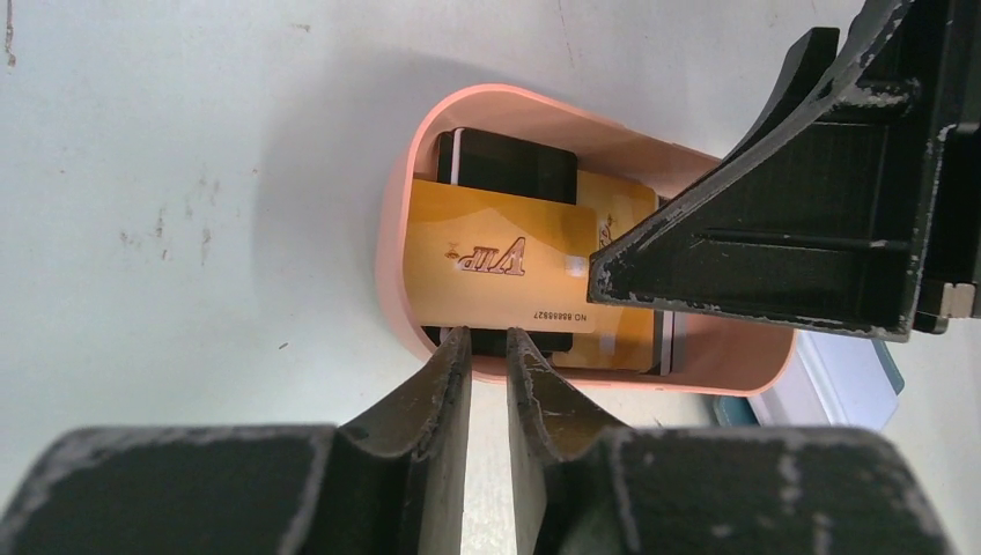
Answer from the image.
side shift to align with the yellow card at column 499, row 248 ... 0.4 centimetres to the right.
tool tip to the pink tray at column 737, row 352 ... 13.7 centimetres.
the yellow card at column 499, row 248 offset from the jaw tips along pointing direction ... 5.2 centimetres.
